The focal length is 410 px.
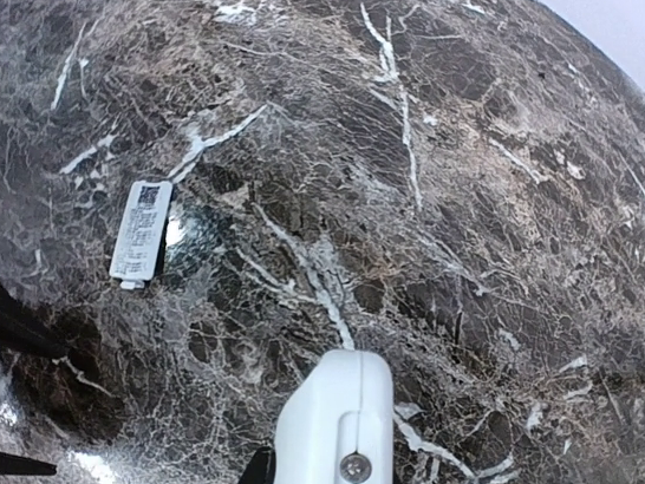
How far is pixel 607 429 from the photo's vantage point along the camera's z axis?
0.18 m

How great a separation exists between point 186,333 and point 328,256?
0.08 metres

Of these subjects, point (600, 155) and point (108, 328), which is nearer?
point (108, 328)

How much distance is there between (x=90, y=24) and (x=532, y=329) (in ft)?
1.20

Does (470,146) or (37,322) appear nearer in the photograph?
(37,322)

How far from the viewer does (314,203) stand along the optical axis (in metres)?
0.21

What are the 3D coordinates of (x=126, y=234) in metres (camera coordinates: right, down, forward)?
(-0.099, -0.005, 0.190)

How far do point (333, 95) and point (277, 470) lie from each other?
8.45 inches

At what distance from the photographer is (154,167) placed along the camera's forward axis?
0.21 meters

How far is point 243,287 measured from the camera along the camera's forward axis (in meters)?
0.19

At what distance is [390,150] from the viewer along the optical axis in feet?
0.74

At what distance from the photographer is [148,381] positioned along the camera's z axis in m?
0.17

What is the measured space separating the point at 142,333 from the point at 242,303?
2.07 inches

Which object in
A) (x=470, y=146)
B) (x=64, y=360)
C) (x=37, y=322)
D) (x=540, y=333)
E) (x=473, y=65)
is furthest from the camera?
(x=473, y=65)

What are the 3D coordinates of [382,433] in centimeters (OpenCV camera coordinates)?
(1.0, 3.2, 6.3)

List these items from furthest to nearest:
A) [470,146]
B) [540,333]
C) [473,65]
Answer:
[473,65]
[470,146]
[540,333]

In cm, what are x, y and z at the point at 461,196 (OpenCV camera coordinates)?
(7.9, -2.6, 22.1)

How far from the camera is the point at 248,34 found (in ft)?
0.81

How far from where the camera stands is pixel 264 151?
218 mm

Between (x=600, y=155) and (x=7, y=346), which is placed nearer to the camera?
(x=7, y=346)

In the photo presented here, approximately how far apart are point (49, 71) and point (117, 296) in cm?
18.3

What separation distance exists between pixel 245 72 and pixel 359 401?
224 millimetres

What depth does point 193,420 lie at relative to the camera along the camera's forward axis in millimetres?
170
